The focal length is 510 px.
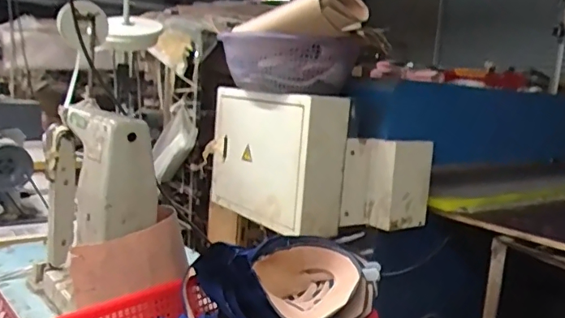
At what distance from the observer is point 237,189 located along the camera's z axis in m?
1.576

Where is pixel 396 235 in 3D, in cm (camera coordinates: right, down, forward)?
(32.1, 21.6, 144.5)

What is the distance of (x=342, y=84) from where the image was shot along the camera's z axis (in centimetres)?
145.7

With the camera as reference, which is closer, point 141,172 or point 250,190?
point 141,172

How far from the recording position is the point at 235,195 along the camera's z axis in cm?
159.6

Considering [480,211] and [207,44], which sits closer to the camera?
[480,211]

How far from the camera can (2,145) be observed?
4.842ft

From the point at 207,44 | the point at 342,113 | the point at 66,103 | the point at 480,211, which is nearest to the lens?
the point at 66,103

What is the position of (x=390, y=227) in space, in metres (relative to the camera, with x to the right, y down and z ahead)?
(0.295, 0.187, 1.397)

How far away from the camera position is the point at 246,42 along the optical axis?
130.8 cm

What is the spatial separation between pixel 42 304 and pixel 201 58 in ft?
5.569

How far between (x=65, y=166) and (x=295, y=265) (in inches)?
20.57

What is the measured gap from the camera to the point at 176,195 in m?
2.768

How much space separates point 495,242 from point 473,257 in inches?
12.28

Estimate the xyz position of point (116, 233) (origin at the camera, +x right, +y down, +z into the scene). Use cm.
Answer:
(-27.3, 12.2, 84.5)

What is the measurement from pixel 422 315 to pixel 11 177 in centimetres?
129.0

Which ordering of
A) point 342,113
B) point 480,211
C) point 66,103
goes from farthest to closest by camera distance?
point 480,211, point 342,113, point 66,103

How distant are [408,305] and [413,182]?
42.1cm

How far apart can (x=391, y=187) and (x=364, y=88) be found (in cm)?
30.8

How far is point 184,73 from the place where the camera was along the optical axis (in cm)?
255.3

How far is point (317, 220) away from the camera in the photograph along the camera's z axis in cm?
136.2

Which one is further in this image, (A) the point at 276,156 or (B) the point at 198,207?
(B) the point at 198,207

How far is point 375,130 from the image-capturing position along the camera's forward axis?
1.407m
